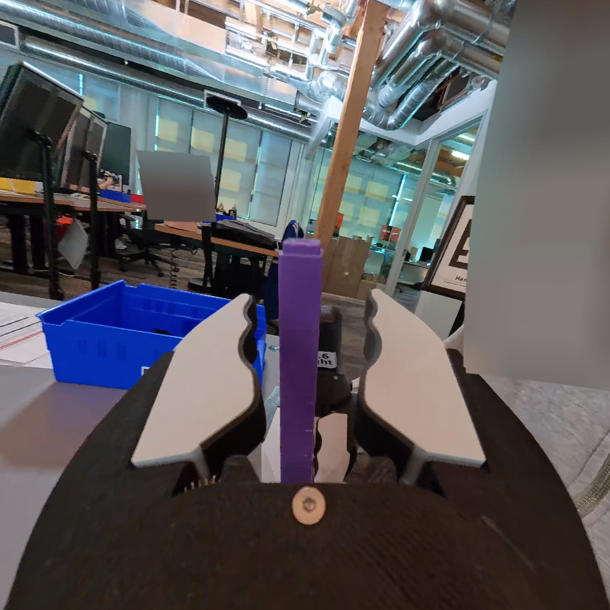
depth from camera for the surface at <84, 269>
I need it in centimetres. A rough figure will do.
311 centimetres
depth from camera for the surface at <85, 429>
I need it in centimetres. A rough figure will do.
33 centimetres
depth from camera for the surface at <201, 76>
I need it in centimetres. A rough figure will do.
459 centimetres
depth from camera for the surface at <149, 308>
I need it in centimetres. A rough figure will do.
57 centimetres
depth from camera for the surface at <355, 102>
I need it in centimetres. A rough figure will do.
262 centimetres
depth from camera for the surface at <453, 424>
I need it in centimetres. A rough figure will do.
7 centimetres
